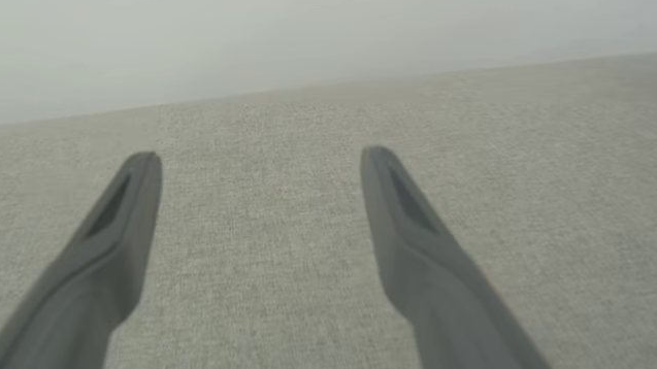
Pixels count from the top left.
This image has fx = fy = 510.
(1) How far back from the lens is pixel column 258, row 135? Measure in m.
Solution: 0.314 metres
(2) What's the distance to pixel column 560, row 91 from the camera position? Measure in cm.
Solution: 35.7 centimetres
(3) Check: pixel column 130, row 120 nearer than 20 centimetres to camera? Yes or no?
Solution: no
